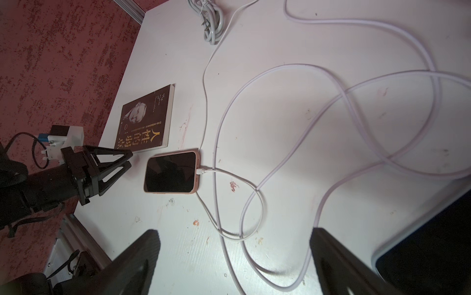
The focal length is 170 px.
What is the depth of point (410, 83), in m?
0.19
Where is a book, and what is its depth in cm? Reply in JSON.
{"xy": [144, 121], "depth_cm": 42.4}
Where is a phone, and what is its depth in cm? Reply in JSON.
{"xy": [170, 170], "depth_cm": 33.5}
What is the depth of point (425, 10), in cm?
19.7
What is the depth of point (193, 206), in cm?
30.1
